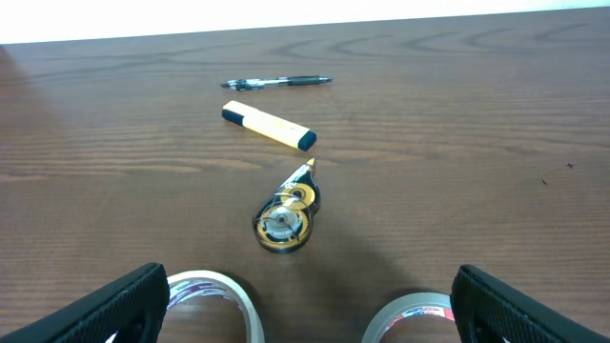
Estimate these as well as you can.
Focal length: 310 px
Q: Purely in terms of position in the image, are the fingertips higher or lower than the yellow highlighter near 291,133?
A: lower
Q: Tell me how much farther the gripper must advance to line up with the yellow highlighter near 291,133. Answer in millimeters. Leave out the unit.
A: 231
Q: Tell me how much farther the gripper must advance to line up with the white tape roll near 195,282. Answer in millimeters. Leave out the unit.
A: 83
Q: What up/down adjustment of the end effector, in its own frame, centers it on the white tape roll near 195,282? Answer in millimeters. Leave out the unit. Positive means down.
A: 87
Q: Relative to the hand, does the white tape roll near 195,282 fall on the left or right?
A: left
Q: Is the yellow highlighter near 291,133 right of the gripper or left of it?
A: left
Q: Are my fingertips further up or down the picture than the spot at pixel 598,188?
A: down
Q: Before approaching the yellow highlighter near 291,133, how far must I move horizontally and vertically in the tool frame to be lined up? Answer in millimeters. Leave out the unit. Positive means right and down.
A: (-17, 33)
